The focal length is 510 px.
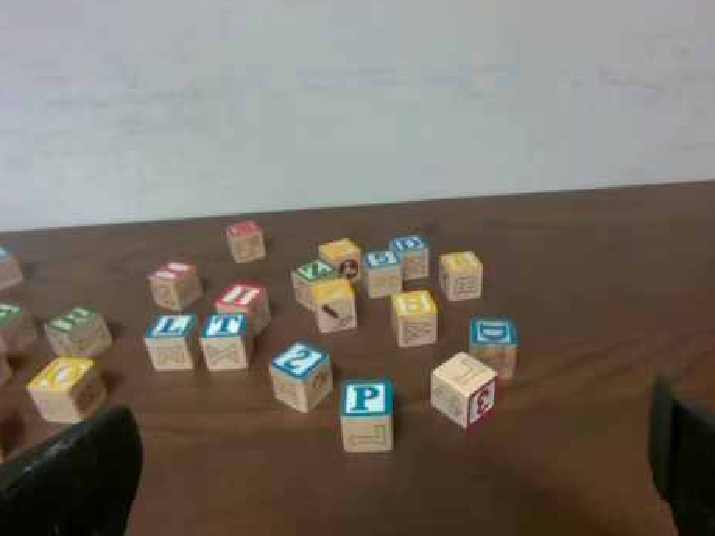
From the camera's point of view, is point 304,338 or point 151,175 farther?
point 151,175

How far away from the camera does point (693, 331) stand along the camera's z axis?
37.2cm

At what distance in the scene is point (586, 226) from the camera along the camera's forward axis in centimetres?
53.4

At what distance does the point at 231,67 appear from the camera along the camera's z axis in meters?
0.546

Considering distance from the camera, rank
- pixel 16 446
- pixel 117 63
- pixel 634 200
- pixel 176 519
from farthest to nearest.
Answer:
pixel 634 200 → pixel 117 63 → pixel 16 446 → pixel 176 519

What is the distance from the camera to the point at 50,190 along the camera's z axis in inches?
23.63

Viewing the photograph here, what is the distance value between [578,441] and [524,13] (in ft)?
1.474

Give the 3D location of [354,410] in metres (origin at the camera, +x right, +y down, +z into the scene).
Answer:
(-0.001, 0.082, 0.293)

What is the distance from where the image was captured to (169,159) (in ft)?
1.935

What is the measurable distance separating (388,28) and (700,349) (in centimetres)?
42.3

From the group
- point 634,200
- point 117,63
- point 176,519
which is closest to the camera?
point 176,519

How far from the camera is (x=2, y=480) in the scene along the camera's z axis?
6.8 cm

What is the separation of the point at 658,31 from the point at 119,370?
2.099 ft

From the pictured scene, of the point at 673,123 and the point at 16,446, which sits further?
the point at 673,123

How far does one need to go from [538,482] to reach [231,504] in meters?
0.170

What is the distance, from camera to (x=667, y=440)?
86 millimetres

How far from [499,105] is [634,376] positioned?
0.358 meters

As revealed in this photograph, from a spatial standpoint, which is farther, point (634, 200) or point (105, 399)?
point (634, 200)

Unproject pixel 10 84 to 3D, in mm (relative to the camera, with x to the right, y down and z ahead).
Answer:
(-360, -190, 545)

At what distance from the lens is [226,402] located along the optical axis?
350 mm

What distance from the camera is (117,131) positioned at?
57.2 cm

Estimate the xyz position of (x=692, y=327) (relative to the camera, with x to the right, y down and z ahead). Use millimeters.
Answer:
(262, 47, 376)

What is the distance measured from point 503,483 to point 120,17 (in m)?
0.547
